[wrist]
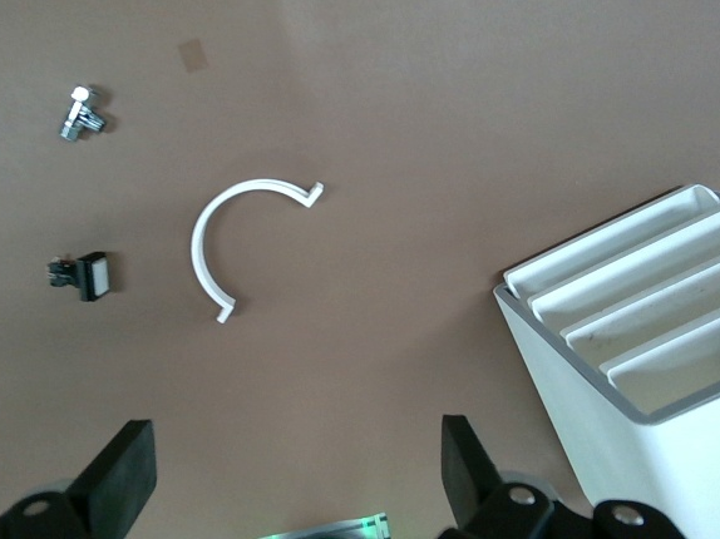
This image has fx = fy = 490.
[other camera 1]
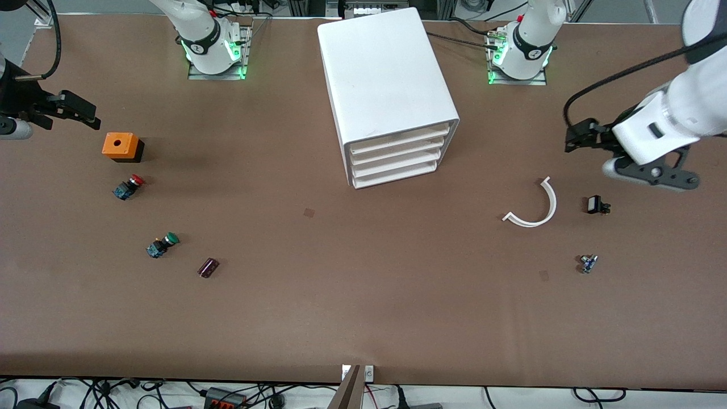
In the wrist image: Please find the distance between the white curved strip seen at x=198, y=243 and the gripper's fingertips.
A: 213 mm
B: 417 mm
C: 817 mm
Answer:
B
